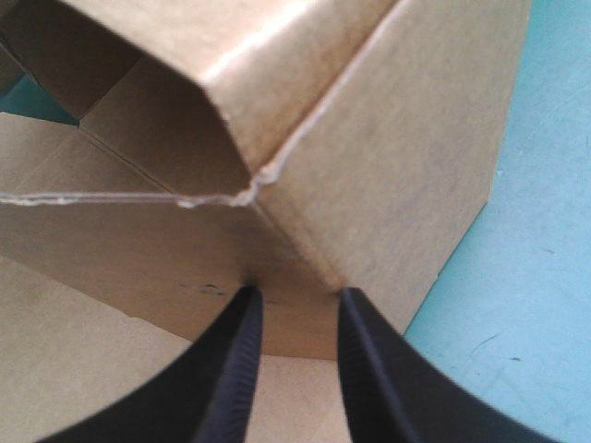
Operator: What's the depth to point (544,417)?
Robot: 19.9 centimetres
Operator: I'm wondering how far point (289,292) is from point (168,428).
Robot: 6.3 centimetres
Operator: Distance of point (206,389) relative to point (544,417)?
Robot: 18.7 centimetres
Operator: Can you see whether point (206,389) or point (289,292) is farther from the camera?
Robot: Point (289,292)
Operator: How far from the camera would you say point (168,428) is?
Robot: 6.1 centimetres
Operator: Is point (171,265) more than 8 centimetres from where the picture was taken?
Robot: Yep
